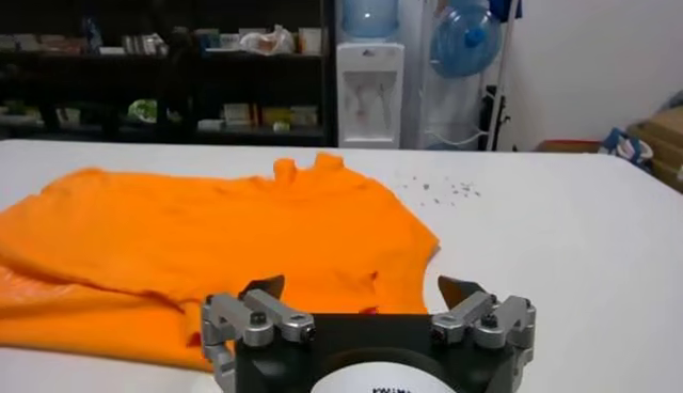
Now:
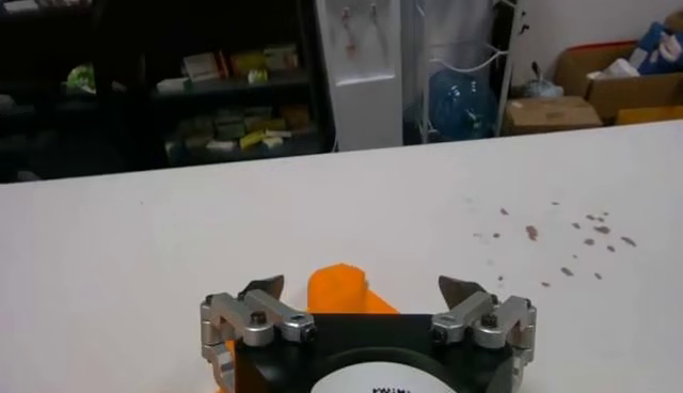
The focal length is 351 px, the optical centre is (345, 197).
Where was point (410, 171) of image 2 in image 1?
[367, 159]
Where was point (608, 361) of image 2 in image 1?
[438, 228]
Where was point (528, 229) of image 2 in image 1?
[424, 185]
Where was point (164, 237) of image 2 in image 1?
[209, 171]
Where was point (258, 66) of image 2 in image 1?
[283, 119]
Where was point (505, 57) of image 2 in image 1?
[487, 136]
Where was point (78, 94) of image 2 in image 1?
[133, 120]
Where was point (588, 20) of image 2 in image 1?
[561, 120]
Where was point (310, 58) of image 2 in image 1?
[326, 117]
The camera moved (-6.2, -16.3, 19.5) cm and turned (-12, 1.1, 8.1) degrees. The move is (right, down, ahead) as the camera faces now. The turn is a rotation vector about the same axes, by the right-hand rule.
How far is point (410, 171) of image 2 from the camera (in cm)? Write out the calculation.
In image 1: (367, 159)
Lens distortion: small
Corrected for the turn = (367, 159) rotated by (12, -1.1, -8.1) degrees = (350, 80)
Parallax in y = 80 - 171 = -91 px
Pixels from centre = 80 - 197 = -117 px
Depth = (focal length * move down - pixels from centre * move ahead) / parallax = (351 * (-16.3) - (-117) * 19.5) / (-91) = (-5721.3 - (-2281.5)) / (-91) = -3439.8 / (-91) = 37.8 cm
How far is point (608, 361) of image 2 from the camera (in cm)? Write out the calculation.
In image 1: (438, 228)
Lens distortion: small
Corrected for the turn = (438, 228) rotated by (12, -1.1, -8.1) degrees = (430, 141)
Parallax in y = 141 - 361 = -220 px
Pixels from centre = 141 - 197 = -56 px
Depth = (focal length * move down - pixels from centre * move ahead) / parallax = (351 * (-16.3) - (-56) * 19.5) / (-220) = (-5721.3 - (-1092)) / (-220) = -4629.3 / (-220) = 21.0 cm
